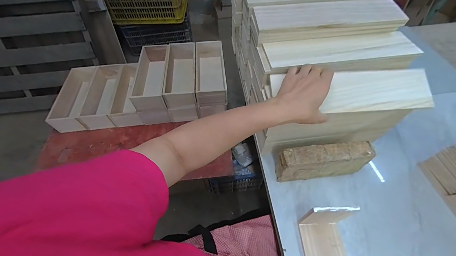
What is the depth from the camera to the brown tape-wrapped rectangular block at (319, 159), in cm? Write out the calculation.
Opposite edges: (275, 166), (375, 154)
Physical size across the view ≈ 24.7 cm
Size in pixels = √((375 - 275)² + (166 - 154)²) = 101 px
Focal length ≈ 200 px
Distance from the camera = focal length × physical size / size in pixels = 200 × 24.7 / 101 = 48.9 cm
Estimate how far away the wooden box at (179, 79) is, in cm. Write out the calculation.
Opposite edges: (178, 43), (179, 107)
Physical size across the view ≈ 29.7 cm
Size in pixels = √((179 - 178)² + (107 - 43)²) = 64 px
Distance from the camera = focal length × physical size / size in pixels = 200 × 29.7 / 64 = 92.8 cm
